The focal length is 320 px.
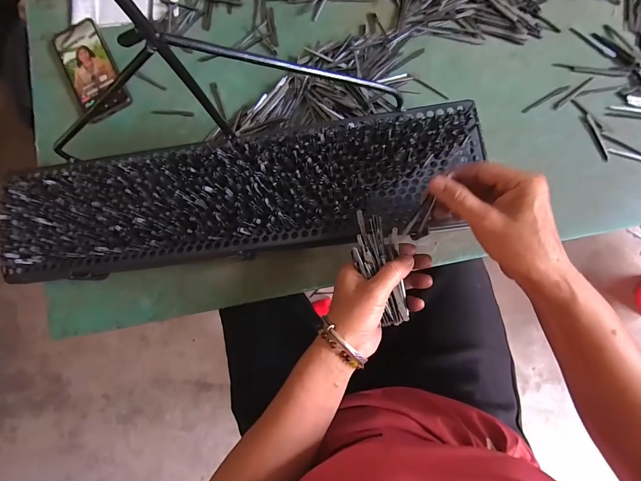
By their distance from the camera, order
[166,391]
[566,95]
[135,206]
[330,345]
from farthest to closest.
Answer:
[166,391], [566,95], [135,206], [330,345]

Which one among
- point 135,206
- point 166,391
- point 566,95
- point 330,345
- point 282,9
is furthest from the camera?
point 166,391

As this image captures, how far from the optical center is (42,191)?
0.389 metres

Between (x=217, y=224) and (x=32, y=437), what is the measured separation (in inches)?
54.06

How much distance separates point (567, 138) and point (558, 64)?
10.3 cm

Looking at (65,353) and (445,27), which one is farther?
(65,353)

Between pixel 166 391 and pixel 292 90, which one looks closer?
pixel 292 90

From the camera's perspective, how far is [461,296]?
44.8 centimetres

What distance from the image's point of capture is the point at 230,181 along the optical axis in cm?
36.4

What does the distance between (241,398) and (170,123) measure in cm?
43.1

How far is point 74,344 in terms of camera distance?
3.605 ft

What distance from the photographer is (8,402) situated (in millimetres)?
1086

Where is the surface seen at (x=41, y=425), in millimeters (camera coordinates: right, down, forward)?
(-970, 642, 1103)

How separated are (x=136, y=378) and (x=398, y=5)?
1.276 meters

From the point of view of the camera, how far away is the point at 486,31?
446 mm

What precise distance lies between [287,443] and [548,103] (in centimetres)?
51.7

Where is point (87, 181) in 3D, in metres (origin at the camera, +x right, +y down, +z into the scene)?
(-0.285, -0.073, 0.383)

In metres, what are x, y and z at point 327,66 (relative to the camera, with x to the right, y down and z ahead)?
(0.009, -0.251, 0.454)

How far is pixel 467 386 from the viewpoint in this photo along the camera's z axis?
1.342 ft

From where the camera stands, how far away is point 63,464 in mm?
1053

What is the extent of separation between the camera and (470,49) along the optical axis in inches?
17.76

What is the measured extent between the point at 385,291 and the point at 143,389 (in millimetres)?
1124

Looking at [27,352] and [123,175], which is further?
[27,352]
